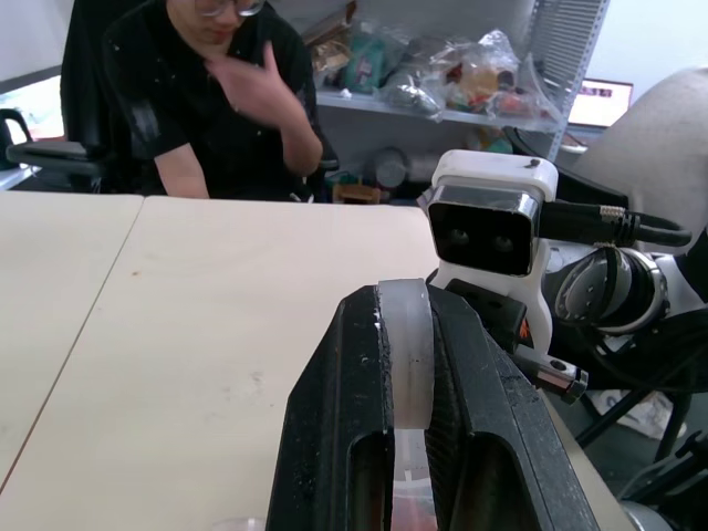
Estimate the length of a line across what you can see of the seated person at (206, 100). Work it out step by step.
Real size ≈ 37.7 cm
Endpoints: (117, 100), (315, 100)
Apparent size = 315 − 117 = 198 px
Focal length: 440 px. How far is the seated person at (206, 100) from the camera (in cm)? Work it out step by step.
Distance = focal length × real size / apparent size = 440 × 37.7 / 198 = 83.8 cm
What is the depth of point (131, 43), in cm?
79.3
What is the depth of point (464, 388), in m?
0.065
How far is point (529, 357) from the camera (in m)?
0.186
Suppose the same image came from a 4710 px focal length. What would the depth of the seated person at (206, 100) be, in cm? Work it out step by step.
Distance = focal length × real size / apparent size = 4710 × 37.7 / 198 = 896.8 cm
